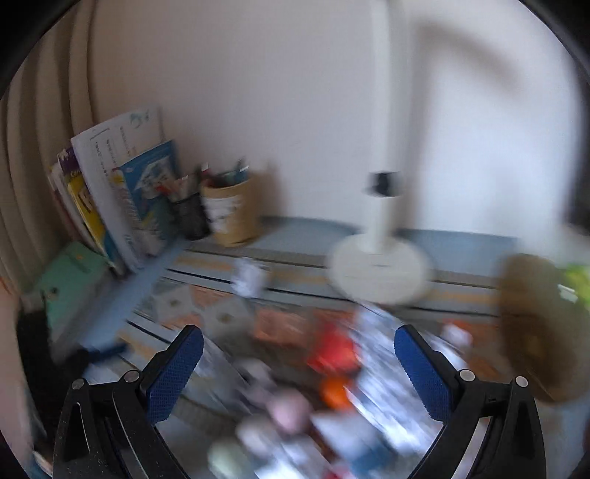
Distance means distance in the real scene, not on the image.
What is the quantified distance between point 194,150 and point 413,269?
464 mm

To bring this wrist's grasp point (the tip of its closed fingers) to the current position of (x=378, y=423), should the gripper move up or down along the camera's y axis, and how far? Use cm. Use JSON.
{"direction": "down", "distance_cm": 9.6}

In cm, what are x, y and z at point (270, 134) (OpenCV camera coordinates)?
(-4.5, -21.6, 35.3)

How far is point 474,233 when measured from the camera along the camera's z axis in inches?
13.82

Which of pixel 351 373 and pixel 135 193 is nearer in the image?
pixel 351 373

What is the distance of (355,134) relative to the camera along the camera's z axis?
317 mm

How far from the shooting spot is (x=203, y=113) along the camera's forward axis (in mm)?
342

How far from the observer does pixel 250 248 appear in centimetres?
38.6

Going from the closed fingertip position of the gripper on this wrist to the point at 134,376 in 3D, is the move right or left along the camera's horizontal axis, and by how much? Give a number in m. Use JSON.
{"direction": "left", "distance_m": 0.058}

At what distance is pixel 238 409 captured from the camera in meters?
0.185

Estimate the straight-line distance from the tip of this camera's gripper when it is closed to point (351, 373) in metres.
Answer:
0.100

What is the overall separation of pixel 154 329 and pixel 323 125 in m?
0.401

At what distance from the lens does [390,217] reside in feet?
1.061

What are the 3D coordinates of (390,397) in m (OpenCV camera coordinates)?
(0.076, 0.111, 0.147)

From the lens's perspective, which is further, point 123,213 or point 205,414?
point 123,213

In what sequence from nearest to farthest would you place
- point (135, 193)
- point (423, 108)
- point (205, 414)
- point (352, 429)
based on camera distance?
point (352, 429) → point (205, 414) → point (423, 108) → point (135, 193)

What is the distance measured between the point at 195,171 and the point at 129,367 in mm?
352

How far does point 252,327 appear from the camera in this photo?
0.866 feet

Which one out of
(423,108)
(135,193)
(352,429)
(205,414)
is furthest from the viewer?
(135,193)

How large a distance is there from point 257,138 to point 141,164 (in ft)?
0.723

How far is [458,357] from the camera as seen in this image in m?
0.164

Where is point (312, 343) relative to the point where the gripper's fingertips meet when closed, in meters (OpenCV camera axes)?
(0.017, 0.058, 0.113)

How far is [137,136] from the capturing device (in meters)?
0.309

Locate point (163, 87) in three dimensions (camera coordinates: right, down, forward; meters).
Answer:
(-0.273, -0.351, 0.305)

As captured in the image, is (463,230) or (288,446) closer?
(288,446)

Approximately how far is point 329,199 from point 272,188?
0.367ft

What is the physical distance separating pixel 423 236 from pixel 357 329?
0.269 metres
